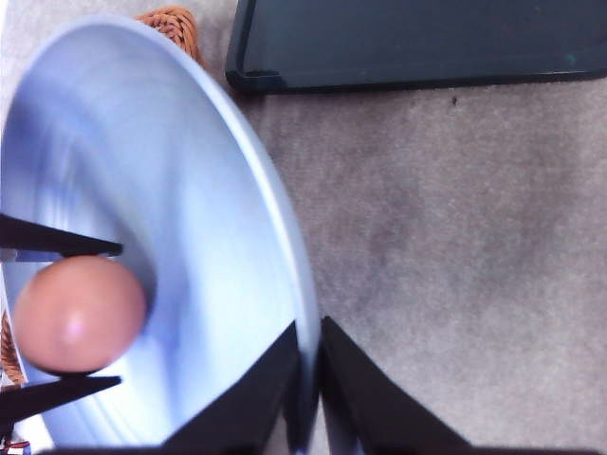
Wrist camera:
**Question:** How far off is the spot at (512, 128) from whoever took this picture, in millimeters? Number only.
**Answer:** 209

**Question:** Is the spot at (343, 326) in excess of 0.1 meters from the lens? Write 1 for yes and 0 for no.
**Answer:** 1

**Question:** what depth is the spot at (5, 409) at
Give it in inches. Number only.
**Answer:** 5.9

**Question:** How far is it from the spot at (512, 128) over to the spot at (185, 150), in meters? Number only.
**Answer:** 0.154

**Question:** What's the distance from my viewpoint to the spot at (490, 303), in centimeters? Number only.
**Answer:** 20.2

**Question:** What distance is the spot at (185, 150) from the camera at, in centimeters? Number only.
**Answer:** 15.3

